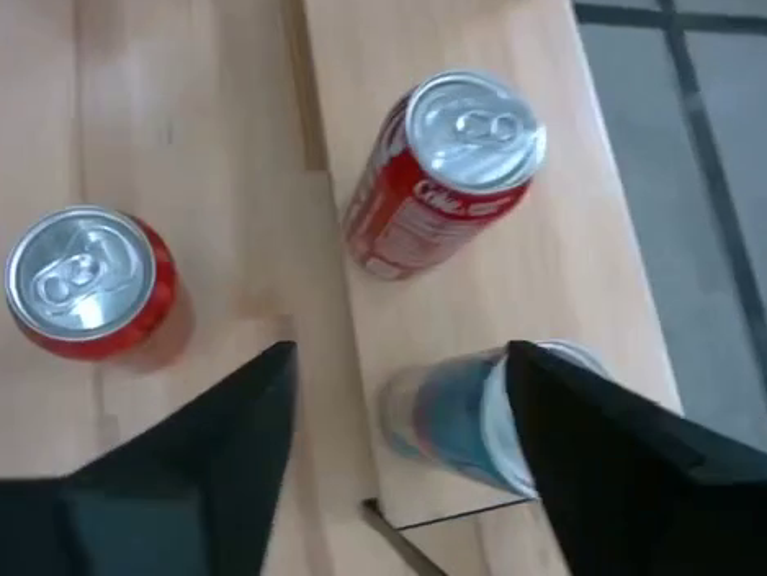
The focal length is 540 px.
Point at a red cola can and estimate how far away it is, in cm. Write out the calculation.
Location: (458, 148)
Endpoints: (390, 115), (479, 232)
Size in pixels = √((479 - 390)² + (232 - 115)²) = 147 px
Actual size ≈ 5.9 cm
Depth = focal length × actual size / size in pixels = 540 × 5.9 / 147 = 21.7 cm
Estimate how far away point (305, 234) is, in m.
0.356
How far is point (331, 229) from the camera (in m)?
0.361
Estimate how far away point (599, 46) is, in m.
1.547
